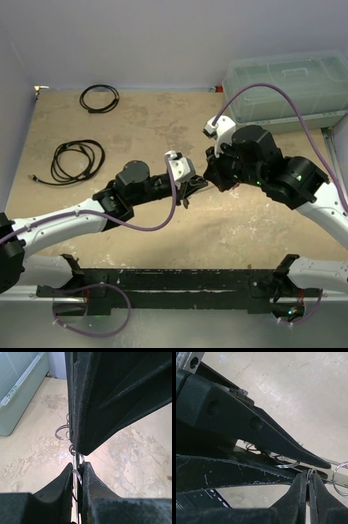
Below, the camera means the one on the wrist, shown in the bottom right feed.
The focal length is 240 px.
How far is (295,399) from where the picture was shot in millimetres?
435

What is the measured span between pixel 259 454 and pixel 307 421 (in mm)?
273

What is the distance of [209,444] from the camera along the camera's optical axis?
0.145 m

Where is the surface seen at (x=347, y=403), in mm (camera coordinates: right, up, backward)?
(149, 61, -405)

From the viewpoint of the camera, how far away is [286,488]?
0.425 m

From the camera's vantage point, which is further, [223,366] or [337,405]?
[223,366]

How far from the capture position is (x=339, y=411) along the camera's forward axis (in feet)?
1.341

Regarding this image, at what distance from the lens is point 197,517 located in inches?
1.46

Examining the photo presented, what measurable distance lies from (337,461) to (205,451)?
0.310 metres

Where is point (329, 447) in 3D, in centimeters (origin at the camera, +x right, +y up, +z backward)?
(11.7, -1.8, -40.8)

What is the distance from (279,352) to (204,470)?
1.220 feet

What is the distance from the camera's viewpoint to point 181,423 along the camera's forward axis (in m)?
0.125

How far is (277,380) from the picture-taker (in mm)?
449

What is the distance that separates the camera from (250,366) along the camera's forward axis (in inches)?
18.38

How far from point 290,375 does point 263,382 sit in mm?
52

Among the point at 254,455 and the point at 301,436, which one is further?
the point at 301,436

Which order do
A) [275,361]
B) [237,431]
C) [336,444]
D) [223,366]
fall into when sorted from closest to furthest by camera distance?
[237,431], [336,444], [275,361], [223,366]

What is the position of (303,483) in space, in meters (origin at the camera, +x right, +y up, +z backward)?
(0.020, -0.022, -0.118)

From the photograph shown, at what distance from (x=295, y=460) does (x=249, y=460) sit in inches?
1.33

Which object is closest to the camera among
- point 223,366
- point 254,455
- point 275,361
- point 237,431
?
point 237,431

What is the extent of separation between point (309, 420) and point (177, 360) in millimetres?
326

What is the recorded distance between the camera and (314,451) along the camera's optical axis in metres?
0.416

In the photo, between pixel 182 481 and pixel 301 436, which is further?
pixel 301 436
